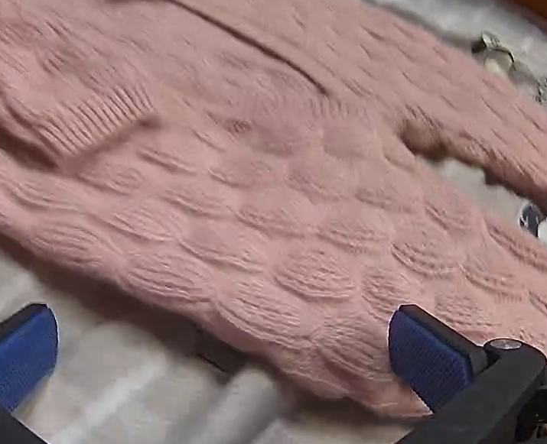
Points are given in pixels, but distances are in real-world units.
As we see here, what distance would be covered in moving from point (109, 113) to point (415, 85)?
15.5cm

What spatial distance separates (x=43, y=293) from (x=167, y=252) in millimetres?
38

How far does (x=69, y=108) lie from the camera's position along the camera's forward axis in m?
0.193

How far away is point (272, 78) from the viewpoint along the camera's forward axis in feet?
0.825

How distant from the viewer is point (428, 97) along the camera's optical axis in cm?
27.1

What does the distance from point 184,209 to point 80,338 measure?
0.178ft

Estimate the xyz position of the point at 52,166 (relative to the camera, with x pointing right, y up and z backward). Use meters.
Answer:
(-0.073, 0.018, -0.179)

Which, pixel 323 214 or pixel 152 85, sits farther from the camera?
pixel 152 85

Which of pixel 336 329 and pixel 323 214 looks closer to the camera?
pixel 336 329

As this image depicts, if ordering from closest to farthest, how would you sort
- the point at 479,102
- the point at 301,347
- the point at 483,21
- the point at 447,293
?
1. the point at 301,347
2. the point at 447,293
3. the point at 479,102
4. the point at 483,21

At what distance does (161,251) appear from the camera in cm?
15.9

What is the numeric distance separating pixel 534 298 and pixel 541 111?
0.151 meters

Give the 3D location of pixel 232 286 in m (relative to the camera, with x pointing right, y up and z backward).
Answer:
(-0.011, -0.018, -0.154)

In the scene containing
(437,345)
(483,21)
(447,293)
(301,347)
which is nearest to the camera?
(437,345)

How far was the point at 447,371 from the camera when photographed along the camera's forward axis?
0.337ft

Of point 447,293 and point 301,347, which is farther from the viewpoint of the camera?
point 447,293

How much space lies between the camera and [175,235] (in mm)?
166

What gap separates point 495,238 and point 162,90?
14.2 centimetres

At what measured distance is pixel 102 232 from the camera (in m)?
0.160

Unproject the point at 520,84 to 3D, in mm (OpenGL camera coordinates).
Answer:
(154, 82, -323)

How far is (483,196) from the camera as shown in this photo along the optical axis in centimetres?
23.8

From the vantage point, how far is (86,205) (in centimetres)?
16.7

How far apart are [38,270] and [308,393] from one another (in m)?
0.084
